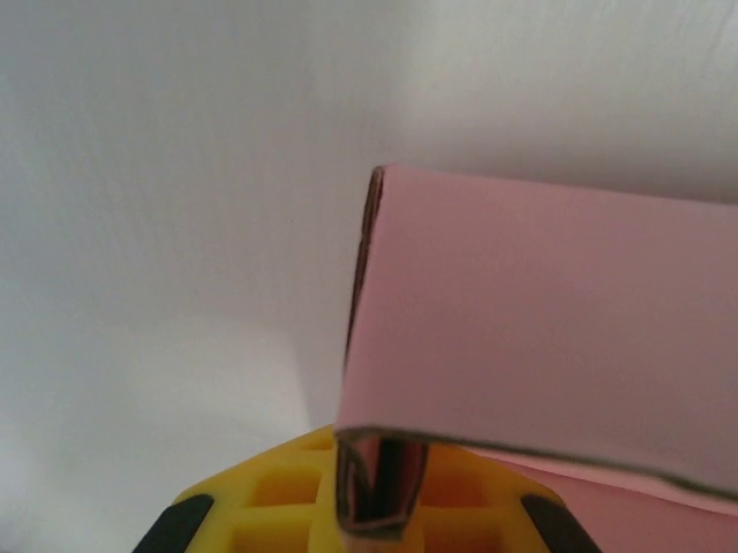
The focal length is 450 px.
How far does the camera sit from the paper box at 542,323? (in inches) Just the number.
2.4
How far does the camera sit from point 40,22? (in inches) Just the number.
2.9
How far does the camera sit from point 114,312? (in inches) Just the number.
4.7
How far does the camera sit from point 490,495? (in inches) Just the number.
2.5
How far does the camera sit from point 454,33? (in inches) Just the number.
2.5
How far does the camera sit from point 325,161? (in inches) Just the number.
3.1
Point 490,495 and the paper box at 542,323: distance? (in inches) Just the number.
1.0
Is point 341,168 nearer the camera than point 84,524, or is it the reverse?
point 341,168
